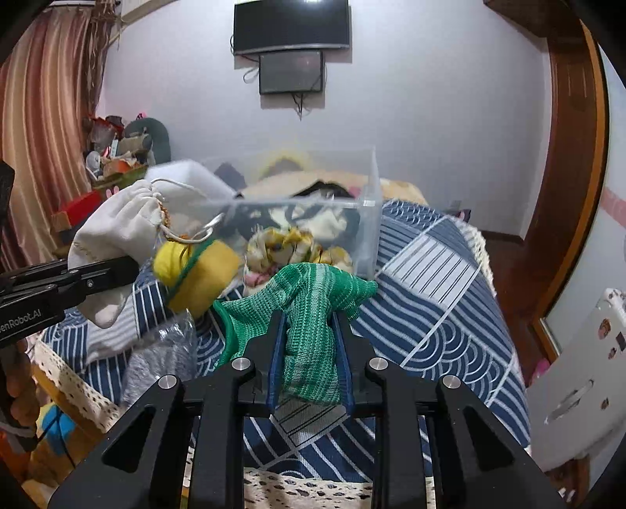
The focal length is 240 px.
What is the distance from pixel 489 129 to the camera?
1.176 meters

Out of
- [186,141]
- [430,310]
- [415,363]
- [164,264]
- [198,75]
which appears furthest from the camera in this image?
[186,141]

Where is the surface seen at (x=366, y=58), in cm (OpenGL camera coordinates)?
(37.5, 125.9, -107.5)

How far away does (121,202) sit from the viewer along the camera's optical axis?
0.120 metres

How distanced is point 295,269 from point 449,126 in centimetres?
174.6

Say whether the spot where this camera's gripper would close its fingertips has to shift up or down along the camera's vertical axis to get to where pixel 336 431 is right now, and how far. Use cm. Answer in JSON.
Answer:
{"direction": "down", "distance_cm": 6.3}

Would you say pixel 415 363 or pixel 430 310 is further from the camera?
pixel 430 310

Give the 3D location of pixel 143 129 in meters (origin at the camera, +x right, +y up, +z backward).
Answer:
(-1.202, 0.967, -1.289)

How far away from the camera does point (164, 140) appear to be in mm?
1379

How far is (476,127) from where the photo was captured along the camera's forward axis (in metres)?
1.194

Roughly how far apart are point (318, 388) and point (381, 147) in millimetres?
1620

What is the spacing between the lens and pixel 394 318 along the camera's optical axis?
0.173 metres

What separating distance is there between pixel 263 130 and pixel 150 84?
1061 millimetres

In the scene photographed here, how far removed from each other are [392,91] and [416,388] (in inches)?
65.31

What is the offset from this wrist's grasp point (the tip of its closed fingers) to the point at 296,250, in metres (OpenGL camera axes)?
(-0.008, 0.044, -0.052)

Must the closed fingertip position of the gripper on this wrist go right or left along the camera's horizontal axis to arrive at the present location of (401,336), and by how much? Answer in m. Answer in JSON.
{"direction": "right", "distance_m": 0.068}

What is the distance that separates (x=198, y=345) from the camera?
167 mm

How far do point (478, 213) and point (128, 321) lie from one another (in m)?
2.133

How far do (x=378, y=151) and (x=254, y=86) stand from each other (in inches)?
36.55

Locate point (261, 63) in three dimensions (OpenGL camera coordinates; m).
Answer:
(-0.275, 1.210, -1.101)

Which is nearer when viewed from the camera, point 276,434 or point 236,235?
point 276,434

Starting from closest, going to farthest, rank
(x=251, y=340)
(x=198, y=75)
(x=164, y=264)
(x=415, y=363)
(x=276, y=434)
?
(x=251, y=340) → (x=276, y=434) → (x=415, y=363) → (x=164, y=264) → (x=198, y=75)

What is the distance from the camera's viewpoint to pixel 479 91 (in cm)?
103.2

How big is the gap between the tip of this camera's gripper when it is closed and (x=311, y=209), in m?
0.086

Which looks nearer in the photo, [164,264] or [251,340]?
[251,340]

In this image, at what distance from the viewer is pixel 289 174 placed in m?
0.320

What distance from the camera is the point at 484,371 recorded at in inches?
4.93
